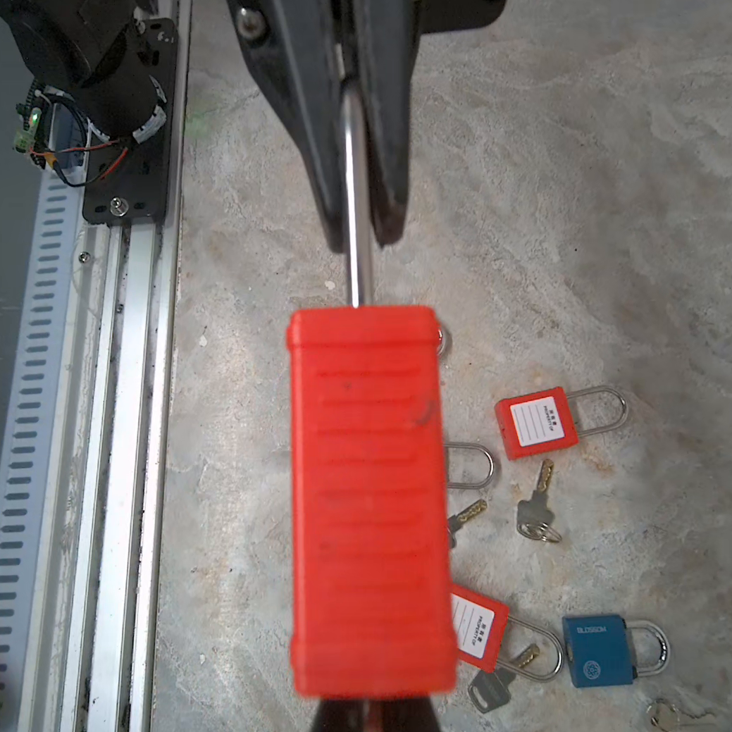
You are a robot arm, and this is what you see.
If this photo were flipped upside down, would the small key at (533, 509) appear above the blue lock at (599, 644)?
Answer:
No
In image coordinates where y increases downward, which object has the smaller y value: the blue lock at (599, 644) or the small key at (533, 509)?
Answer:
The small key
